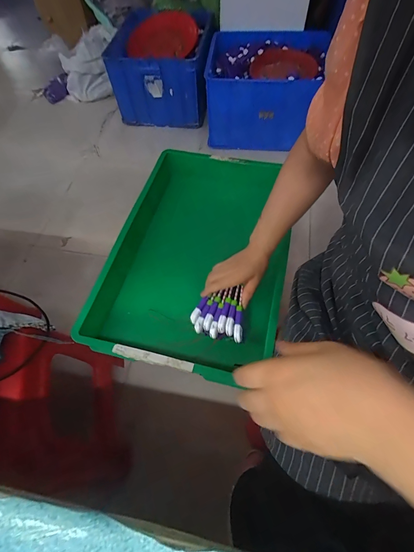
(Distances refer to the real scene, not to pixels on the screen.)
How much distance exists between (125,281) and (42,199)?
3.351 feet

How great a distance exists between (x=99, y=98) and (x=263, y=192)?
64.12 inches

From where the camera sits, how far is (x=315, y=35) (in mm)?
1389

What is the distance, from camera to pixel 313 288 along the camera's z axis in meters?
0.424

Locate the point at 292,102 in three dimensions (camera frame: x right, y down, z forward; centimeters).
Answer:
(42.4, -85.7, 139.5)

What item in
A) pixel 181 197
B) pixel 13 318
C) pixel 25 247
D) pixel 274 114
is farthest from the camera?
pixel 274 114

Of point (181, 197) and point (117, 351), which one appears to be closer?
point (117, 351)

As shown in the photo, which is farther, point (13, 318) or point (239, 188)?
point (239, 188)

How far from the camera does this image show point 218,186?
758 millimetres

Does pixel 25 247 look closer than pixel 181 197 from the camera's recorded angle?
No

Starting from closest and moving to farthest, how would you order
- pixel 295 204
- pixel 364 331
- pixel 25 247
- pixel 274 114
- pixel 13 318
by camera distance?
pixel 364 331
pixel 295 204
pixel 13 318
pixel 25 247
pixel 274 114

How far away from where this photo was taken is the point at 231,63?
1.399m

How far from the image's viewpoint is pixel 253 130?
1.432 m

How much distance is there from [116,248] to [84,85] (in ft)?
5.325

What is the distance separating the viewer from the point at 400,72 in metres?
0.188

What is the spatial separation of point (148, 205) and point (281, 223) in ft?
1.147

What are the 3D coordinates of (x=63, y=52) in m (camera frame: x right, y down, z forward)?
(-0.876, -1.368, 1.732)

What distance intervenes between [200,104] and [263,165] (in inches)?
40.32

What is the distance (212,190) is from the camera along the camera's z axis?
0.759m

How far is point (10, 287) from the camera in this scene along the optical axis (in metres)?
1.139

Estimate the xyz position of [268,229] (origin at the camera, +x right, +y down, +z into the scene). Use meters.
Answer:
(0.112, -0.084, 0.515)

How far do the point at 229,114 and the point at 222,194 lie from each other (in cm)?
82.1

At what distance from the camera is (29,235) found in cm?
128.7
